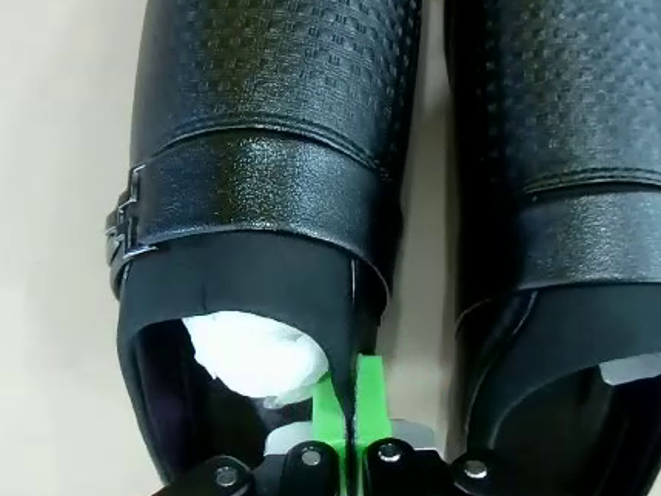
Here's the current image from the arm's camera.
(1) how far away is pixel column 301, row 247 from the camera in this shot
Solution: 11.4 cm
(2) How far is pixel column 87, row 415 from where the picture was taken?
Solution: 24.5 cm
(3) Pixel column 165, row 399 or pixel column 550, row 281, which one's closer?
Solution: Pixel column 550, row 281
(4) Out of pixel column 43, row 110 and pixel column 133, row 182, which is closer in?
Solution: Pixel column 133, row 182
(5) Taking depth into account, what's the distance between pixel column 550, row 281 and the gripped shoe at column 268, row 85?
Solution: 7.6 cm
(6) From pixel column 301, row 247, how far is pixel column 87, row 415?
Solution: 19.0 cm
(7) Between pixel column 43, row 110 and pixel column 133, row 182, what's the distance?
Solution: 10.5 cm
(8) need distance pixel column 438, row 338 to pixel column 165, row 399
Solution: 11.8 cm
